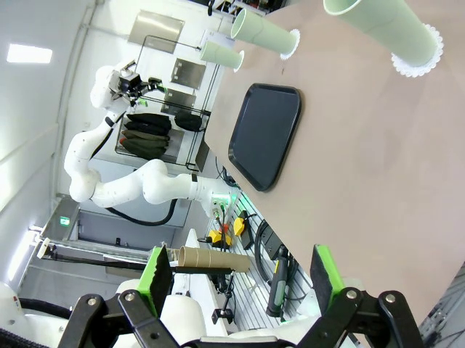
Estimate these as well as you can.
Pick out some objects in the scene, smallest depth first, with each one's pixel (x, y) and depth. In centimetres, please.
light green cup: [392, 23], 22.6 cm
white paper doily: [405, 69], 30.9 cm
light green cup: [248, 26], 58.5 cm
black tray: [267, 121], 69.1 cm
brown cardboard tube: [188, 257], 83.3 cm
light green cup: [212, 52], 93.5 cm
green exit sign: [65, 221], 427.5 cm

